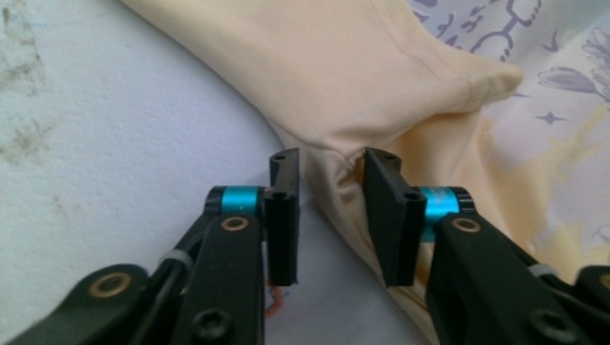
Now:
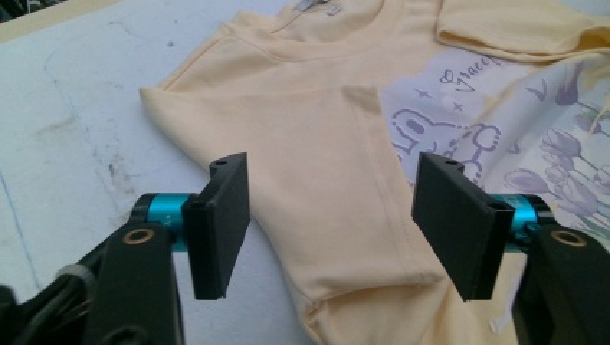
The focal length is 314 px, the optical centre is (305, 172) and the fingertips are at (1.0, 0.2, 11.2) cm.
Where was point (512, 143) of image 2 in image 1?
[550, 36]
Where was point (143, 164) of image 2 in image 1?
[54, 13]
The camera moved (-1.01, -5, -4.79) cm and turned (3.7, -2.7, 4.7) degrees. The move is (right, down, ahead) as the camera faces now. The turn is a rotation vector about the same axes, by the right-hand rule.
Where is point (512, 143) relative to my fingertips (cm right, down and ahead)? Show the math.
Match in image 1: (550, 36)
Lens distortion: small
Without the rotation = (550, 36) rotated by (-3.7, 2.7, -4.7) degrees = (556, 35)
Disparity in y = 35 - 143 = -108 px
Pixels from centre = 35 - 172 = -137 px
Depth = (focal length * move down - pixels from centre * move ahead) / disparity = (314 * (-5) - (-137) * (-4.79)) / (-108) = (-1570 - 656.23) / (-108) = -2226.23 / (-108) = 20.6 cm
Right of the camera ~ 13.8 cm
Down from the camera ~ -2.0 cm
Offset = (right, down, depth) - fingertips = (13.8, -2.0, 20.6) - (1.0, 0.2, 11.2) = (12.8, -2.2, 9.4) cm
If I closed now, would that point be between the fingertips? no
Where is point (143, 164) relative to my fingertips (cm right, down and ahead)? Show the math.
Match in image 1: (54, 13)
Lens distortion: small
Without the rotation = (54, 13) rotated by (-3.7, 2.7, -4.7) degrees = (73, 62)
Disparity in y = 62 - 164 = -102 px
Pixels from centre = 62 - 172 = -110 px
Depth = (focal length * move down - pixels from centre * move ahead) / disparity = (314 * (-5) - (-110) * (-4.79)) / (-102) = (-1570 - 526.9) / (-102) = -2096.9 / (-102) = 20.6 cm
Right of the camera = (x - centre x) * depth / focal length = (143 - 305) * 20.6 / 314 = -10.6 cm
Down from the camera = (y - centre y) * depth / focal length = (164 - 172) * 20.6 / 314 = -0.5 cm
Offset = (right, down, depth) - fingertips = (-10.6, -0.5, 20.6) - (1.0, 0.2, 11.2) = (-11.6, -0.7, 9.4) cm
If I closed now, would that point be between the fingertips? no
